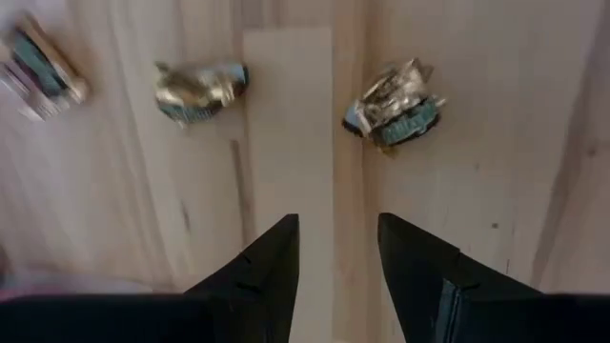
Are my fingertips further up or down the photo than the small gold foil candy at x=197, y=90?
Down.
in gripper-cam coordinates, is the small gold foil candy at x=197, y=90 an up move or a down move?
Up.
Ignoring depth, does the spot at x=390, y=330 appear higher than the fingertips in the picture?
No.
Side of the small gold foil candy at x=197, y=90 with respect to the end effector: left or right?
Left.
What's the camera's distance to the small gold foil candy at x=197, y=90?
139mm.
